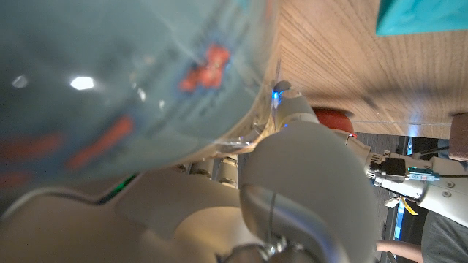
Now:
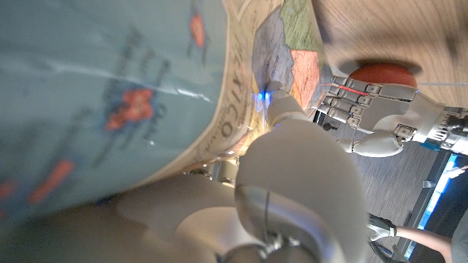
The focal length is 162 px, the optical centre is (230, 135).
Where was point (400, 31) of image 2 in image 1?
[326, 93]
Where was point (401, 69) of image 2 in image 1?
[338, 114]
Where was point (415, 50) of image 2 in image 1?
[342, 103]
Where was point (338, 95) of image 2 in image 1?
hidden
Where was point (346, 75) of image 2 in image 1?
hidden
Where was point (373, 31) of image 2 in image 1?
[307, 92]
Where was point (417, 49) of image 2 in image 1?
[343, 103]
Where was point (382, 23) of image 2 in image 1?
[310, 88]
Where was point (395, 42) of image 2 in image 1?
[326, 98]
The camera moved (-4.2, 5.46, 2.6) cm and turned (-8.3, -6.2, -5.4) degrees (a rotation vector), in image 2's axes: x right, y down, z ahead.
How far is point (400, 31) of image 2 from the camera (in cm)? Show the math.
Match in image 1: (326, 93)
Lens distortion: small, but non-square pixels can throw off triangulation
Depth: about 26.6 cm
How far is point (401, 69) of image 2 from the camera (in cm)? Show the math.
Match in image 1: (338, 114)
Lens distortion: small, but non-square pixels can throw off triangulation
Depth: about 35.5 cm
